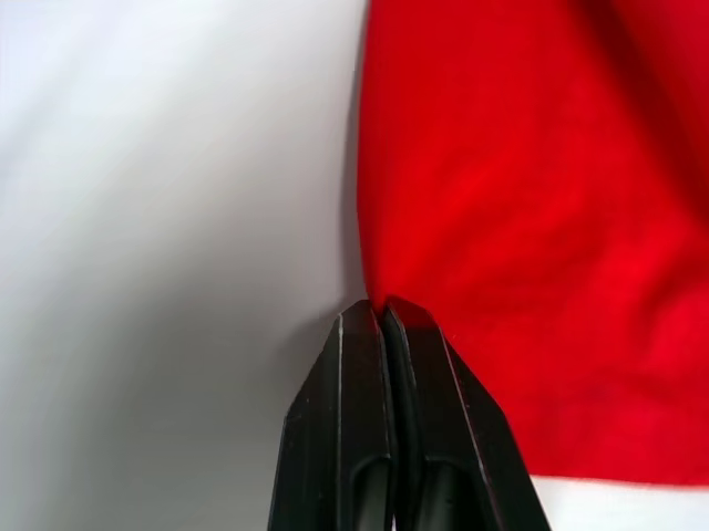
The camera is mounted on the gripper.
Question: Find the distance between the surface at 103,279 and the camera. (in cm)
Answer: 10.2 cm

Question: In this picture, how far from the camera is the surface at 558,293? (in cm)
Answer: 11.0 cm

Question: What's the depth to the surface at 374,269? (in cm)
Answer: 10.3 cm

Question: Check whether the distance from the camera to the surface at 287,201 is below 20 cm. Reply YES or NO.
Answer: YES

